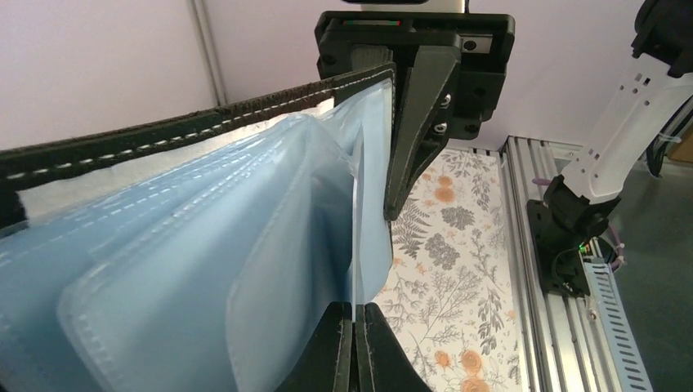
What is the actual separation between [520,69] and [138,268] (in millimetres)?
813

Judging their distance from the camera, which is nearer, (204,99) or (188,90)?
(188,90)

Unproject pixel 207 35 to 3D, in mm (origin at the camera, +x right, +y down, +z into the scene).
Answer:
(-318, -363, 799)

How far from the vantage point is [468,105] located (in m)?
0.198

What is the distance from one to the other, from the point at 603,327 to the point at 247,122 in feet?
2.044

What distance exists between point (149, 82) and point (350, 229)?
722mm

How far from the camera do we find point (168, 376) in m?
0.073

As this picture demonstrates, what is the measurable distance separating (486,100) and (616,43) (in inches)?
26.39

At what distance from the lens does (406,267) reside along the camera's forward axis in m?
0.581

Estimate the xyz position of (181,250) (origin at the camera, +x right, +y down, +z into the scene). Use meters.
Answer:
(-0.034, 0.011, 0.072)

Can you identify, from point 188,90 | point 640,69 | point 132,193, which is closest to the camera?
point 132,193

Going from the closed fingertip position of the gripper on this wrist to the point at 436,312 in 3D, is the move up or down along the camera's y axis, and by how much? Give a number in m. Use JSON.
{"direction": "down", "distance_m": 0.141}

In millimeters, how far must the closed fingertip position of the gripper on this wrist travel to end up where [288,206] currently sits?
36

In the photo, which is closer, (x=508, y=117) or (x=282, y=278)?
(x=282, y=278)

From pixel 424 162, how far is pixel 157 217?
0.148 metres

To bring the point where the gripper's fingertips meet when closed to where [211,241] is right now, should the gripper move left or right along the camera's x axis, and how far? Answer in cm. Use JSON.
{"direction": "left", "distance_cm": 3.2}

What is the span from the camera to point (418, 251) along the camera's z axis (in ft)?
1.984

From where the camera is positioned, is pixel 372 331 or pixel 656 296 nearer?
pixel 372 331

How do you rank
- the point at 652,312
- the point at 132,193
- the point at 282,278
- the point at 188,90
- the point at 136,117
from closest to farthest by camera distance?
the point at 132,193 < the point at 282,278 < the point at 652,312 < the point at 136,117 < the point at 188,90

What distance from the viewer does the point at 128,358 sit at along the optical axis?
0.215 feet

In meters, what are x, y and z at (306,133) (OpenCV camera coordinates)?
(-0.012, -0.017, 0.099)

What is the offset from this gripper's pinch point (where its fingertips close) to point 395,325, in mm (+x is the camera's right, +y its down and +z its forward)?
(66, 155, 416)

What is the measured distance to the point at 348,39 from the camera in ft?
0.580

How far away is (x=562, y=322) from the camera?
20.40 inches

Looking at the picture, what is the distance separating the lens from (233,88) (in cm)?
89.8

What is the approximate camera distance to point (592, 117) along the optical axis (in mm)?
765

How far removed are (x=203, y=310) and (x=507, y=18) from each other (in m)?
0.180
